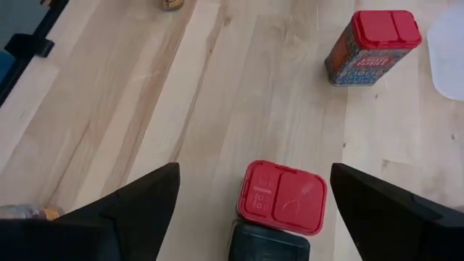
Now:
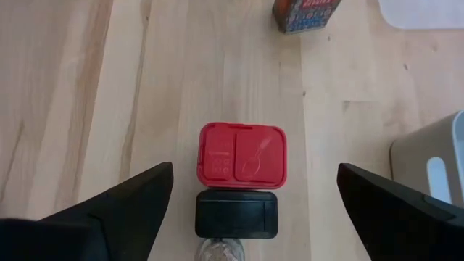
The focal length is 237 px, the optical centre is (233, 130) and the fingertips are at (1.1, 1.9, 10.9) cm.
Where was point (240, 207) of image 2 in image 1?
[273, 246]
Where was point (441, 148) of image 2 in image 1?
out of view
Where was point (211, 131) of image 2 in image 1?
[258, 168]
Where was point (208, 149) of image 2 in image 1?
[253, 184]
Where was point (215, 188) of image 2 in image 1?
[253, 222]
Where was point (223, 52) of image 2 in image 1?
[272, 92]
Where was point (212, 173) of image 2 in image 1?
[253, 208]
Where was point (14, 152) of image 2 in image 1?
[76, 148]
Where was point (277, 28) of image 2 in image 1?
[327, 79]
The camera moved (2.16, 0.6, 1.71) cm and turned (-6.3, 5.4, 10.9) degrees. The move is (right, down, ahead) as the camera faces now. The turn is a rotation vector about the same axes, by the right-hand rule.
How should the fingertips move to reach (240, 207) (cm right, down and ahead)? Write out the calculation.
Same point in image 1: (273, 246)
Lens distortion: small
With the camera's turn undone = (273, 246) rotated by (6.3, -5.4, -10.9) degrees = (267, 207)
Shift in x = 267 − 240 = 27 px
Pixels from centre = 267 − 233 = 34 px
Depth = (focal length × move right − pixels from centre × move ahead) ÷ shift = (237 × 2.16 − 34 × 1.71) ÷ 27 = (511.92 − 58.14) ÷ 27 = 453.78 ÷ 27 = 16.8 cm
Right of the camera = (x − centre x) × depth ÷ focal length = (240 − 233) × 16.8 ÷ 237 = 0.5 cm
Down from the camera = (y − centre y) × depth ÷ focal length = (207 − 130) × 16.8 ÷ 237 = 5.5 cm
Offset = (right, down, depth) − fingertips = (0.5, 5.5, 16.8) − (1.1, 1.9, 10.9) = (-0.6, 3.6, 5.9) cm
Between the fingers? no
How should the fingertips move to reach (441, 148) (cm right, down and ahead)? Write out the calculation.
Same point in image 1: out of view, so can't triangulate
Estimated depth ≈ 19.4 cm
Right of the camera ≈ 17.3 cm
Down from the camera ≈ 1.5 cm
Offset = (right, down, depth) − fingertips = (17.3, 1.5, 19.4) − (1.1, 1.9, 10.9) = (16.2, -0.4, 8.5) cm
Between the fingers? no
